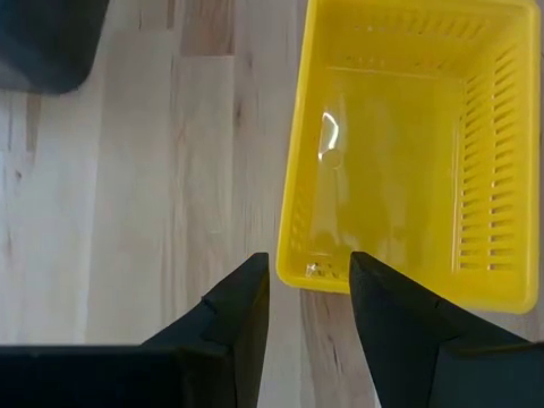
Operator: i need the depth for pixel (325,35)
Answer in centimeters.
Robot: Depth: 21.5 cm.
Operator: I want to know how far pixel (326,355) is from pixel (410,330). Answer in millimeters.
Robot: Straight line: 168 mm.
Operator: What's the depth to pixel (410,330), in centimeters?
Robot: Close to 6.8 cm.
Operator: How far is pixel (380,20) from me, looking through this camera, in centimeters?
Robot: I'd say 20.9 cm.
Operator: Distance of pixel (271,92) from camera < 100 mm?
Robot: No.
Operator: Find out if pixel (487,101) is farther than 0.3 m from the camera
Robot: No.
